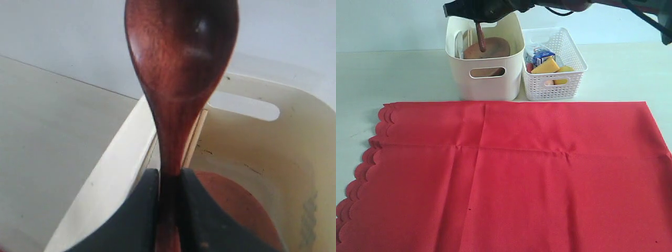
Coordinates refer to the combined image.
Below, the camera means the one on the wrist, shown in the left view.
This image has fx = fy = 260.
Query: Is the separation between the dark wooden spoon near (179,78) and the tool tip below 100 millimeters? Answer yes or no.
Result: yes
